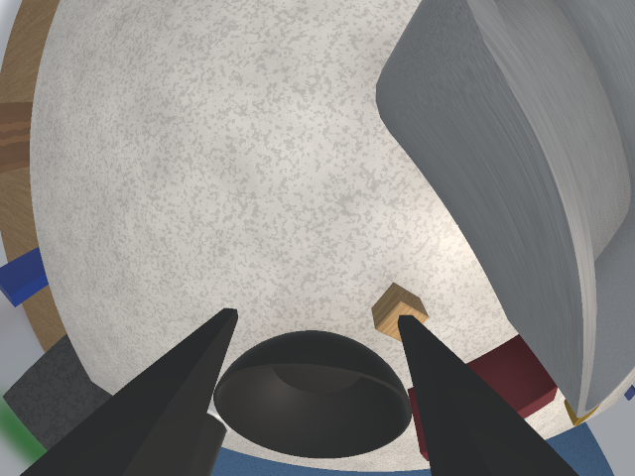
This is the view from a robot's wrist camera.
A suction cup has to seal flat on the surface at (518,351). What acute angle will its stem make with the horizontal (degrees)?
0°.
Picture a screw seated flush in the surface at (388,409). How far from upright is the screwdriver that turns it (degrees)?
69°.
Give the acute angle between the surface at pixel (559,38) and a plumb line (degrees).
90°.
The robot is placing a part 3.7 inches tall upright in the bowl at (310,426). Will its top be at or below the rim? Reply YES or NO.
NO.
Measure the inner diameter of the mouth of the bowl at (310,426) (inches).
6.0 inches.
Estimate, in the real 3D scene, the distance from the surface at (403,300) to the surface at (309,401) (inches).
6.4 inches.
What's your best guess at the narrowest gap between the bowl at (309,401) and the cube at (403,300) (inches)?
0.6 inches.
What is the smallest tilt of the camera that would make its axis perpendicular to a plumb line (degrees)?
70°.
